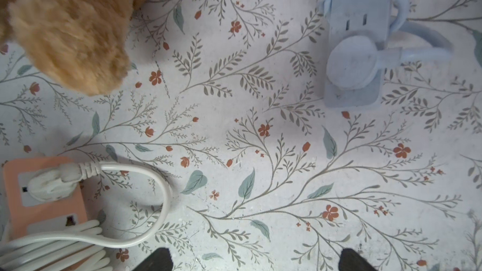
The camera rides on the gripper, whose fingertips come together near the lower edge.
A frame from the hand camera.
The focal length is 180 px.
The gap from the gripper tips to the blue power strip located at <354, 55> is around 14.8 cm.
